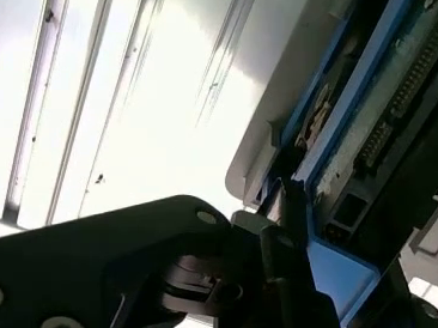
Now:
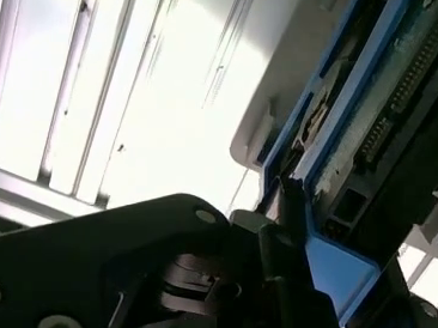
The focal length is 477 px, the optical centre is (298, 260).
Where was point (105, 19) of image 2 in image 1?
[76, 29]
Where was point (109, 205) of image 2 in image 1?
hidden
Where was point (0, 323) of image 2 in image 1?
on the gripper
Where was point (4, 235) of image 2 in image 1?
on the gripper
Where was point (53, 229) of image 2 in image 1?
on the gripper
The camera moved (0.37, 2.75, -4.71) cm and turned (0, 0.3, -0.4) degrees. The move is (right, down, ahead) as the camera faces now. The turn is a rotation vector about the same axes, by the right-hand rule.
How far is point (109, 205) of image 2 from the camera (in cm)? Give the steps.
Same point in image 1: hidden, so can't triangulate
Depth: about 33.8 cm
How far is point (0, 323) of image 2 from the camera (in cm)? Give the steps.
Same point in image 1: it moves with the camera, so can't triangulate
Depth: about 6.2 cm
